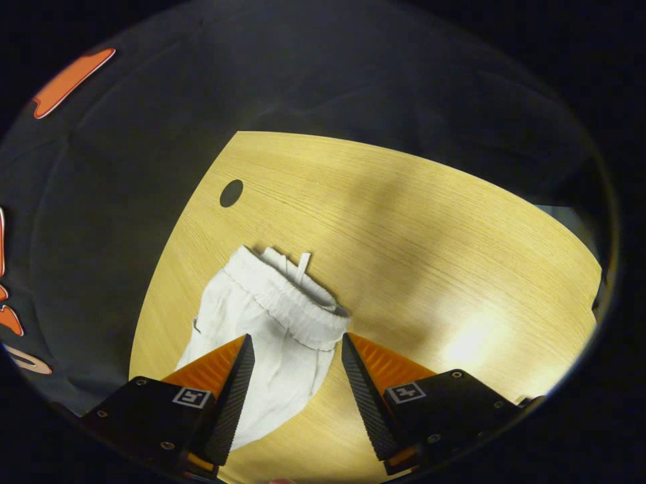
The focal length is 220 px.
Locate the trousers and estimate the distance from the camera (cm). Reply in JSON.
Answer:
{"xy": [263, 363], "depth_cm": 17.0}

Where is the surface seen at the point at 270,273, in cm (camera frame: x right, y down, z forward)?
(-5.0, 3.5, 19.8)

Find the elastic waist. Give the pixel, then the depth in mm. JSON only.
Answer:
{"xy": [289, 296], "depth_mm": 184}

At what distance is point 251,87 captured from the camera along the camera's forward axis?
0.32 m

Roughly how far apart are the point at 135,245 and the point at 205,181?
0.21m

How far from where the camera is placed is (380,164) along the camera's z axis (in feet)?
0.72

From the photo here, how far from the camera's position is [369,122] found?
1.486 feet

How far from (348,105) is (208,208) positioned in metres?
0.41

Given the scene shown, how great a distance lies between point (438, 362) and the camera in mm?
130

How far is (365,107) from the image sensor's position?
418mm

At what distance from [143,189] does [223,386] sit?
1.275 feet

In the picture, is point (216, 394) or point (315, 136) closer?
point (216, 394)

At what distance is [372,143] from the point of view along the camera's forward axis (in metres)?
0.50

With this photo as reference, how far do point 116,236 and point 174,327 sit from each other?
22.4cm

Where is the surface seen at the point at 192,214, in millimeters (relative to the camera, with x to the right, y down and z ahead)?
(-252, -63, 360)

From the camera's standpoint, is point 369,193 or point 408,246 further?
point 369,193

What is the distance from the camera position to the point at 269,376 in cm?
16.5

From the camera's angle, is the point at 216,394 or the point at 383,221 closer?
the point at 216,394

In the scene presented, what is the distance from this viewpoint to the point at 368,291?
0.18 m
